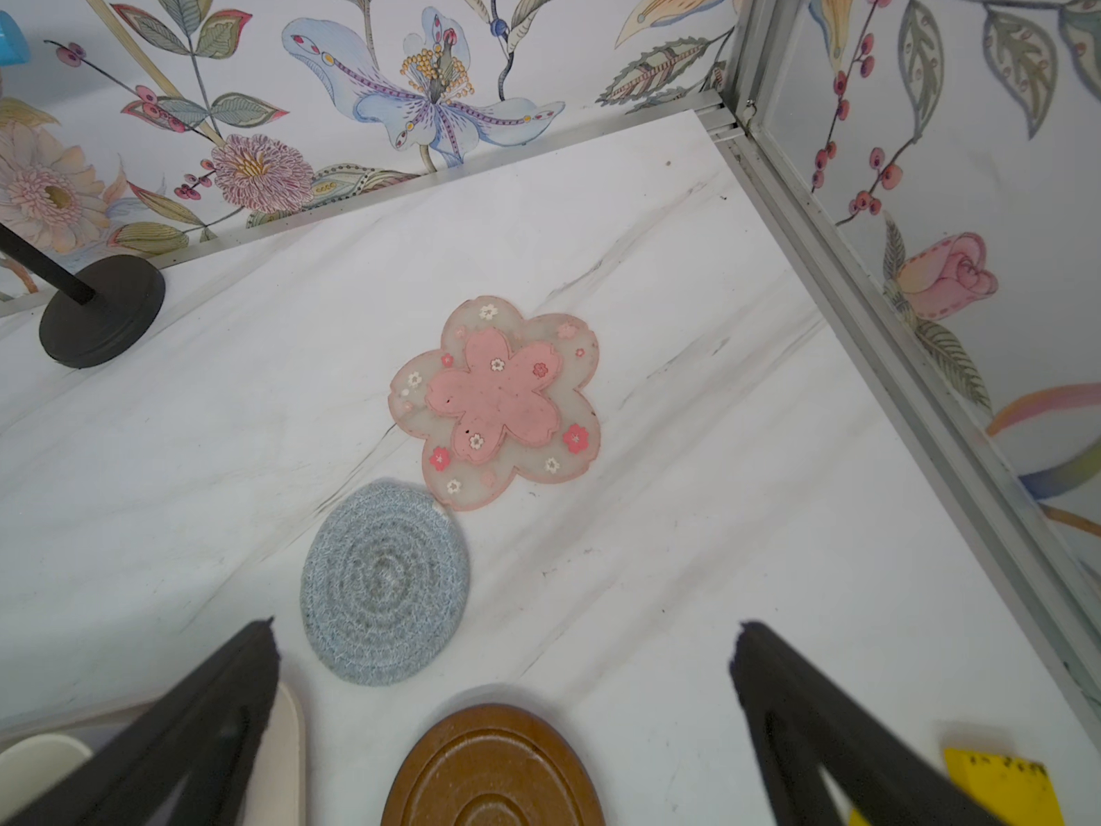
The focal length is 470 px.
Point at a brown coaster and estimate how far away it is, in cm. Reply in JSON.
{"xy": [494, 769], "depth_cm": 22.9}
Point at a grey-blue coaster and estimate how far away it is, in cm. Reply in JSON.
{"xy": [384, 579], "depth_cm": 28.3}
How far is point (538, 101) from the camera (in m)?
0.44
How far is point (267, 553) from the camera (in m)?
0.31
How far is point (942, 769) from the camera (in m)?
0.21
